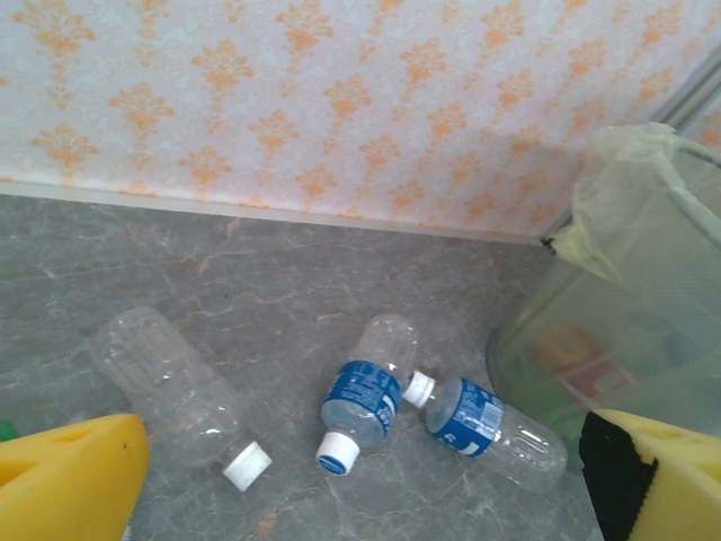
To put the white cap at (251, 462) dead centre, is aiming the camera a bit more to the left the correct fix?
Yes
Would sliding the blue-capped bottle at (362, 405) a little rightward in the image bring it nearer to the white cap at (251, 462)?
No
